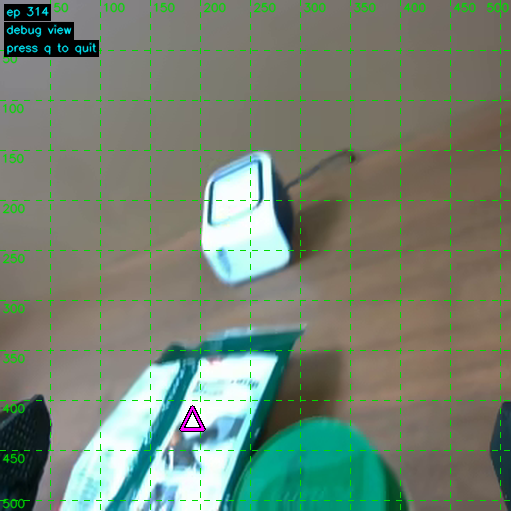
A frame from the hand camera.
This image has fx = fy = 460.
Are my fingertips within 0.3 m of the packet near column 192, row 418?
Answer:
yes
